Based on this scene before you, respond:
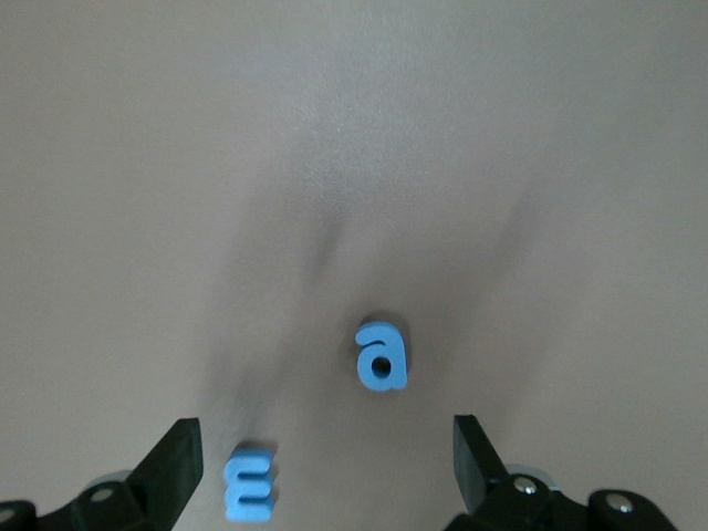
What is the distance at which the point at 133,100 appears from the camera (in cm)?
20.8

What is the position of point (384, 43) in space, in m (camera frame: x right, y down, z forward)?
(0.013, -0.107, 0.203)

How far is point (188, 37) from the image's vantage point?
20.3 cm

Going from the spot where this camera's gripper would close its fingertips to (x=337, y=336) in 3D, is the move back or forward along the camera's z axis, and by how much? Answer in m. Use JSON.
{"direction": "forward", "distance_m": 0.060}

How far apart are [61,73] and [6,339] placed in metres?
0.140

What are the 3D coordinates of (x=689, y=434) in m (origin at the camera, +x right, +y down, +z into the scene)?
(0.180, 0.090, 0.229)

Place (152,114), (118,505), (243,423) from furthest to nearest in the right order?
(243,423) > (152,114) > (118,505)

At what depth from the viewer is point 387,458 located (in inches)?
9.16

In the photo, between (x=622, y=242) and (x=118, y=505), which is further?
(x=622, y=242)

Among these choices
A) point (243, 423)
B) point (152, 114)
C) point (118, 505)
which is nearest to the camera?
point (118, 505)

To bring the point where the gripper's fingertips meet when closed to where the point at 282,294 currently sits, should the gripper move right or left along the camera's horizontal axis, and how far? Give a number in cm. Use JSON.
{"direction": "left", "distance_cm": 2.7}

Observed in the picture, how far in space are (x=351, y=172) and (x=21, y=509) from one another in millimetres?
170

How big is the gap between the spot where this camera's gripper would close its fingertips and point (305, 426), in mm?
74

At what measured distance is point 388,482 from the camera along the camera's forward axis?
0.769ft

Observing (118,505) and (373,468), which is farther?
(373,468)

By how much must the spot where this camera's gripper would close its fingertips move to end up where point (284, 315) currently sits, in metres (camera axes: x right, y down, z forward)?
(-0.026, -0.035, 0.058)

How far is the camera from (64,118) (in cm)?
20.9

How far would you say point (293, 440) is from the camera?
23.2 cm

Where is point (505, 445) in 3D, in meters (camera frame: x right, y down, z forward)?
(0.080, 0.097, 0.231)

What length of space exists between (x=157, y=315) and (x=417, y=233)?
141 mm

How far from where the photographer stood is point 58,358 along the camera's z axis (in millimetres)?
227

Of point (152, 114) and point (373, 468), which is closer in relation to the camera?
point (152, 114)

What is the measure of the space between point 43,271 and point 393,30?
8.43 inches

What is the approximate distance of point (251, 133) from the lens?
0.209 metres

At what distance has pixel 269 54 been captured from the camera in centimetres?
20.4

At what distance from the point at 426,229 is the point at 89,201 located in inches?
6.73

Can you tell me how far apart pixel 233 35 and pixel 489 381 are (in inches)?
8.48
